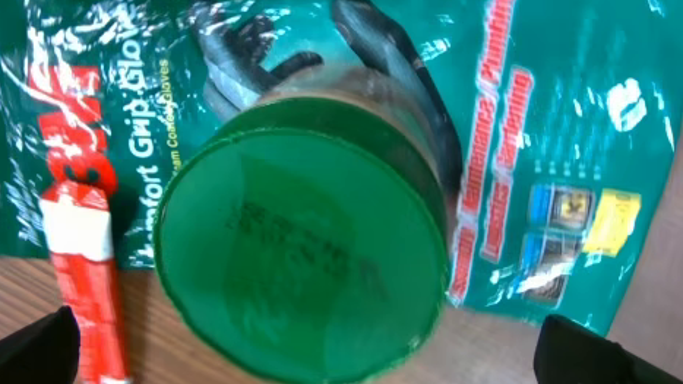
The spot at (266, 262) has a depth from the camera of 0.103 m.
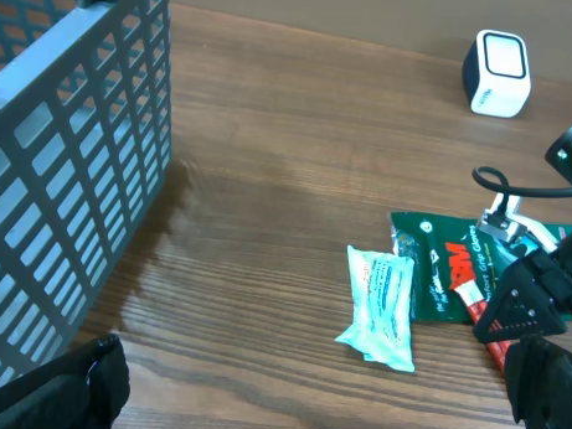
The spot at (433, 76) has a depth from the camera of 0.691 m.
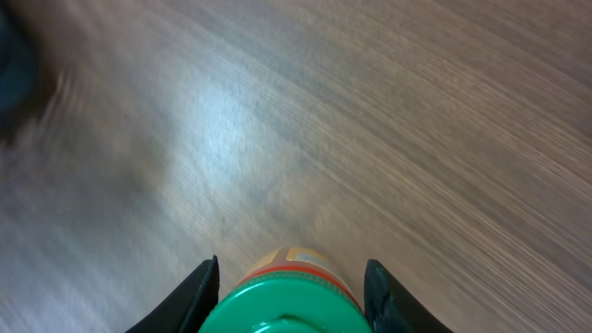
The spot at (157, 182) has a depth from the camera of 0.234 m.
